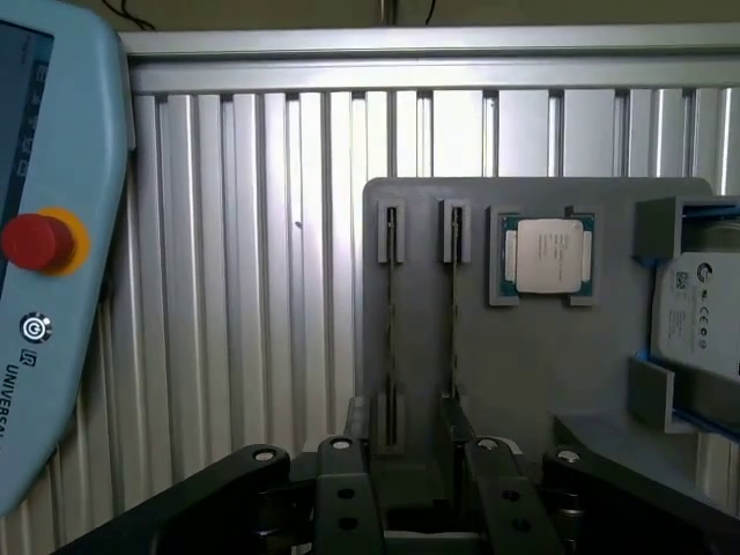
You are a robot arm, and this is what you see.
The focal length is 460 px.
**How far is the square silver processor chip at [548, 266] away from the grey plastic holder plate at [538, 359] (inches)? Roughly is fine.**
2 inches

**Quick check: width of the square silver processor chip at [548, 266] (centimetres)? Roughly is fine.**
4 centimetres

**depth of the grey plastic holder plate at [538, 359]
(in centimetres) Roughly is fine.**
28 centimetres

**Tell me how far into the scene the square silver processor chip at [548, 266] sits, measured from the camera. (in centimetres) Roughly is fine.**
26 centimetres

